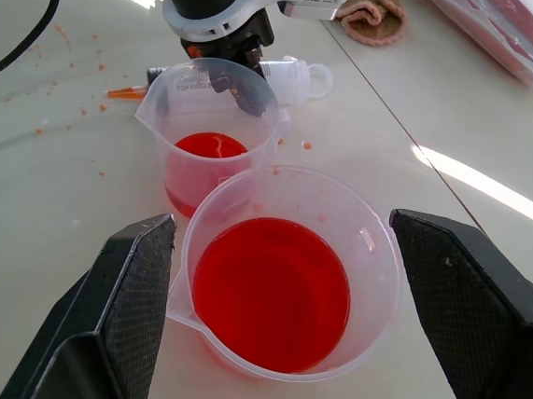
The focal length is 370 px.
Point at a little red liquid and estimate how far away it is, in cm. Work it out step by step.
Position in the image: (298, 275)
Opposite edges: (218, 236), (331, 349)
Size in pixels = sqrt((331 - 218)^2 + (349 - 236)^2) = 160 px
Real size ≈ 8.5 cm
Depth = focal length * real size / size in pixels = 370 * 8.5 / 160 = 19.7 cm
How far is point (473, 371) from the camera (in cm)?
6.6
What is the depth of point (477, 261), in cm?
6.7
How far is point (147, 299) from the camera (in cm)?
7.7
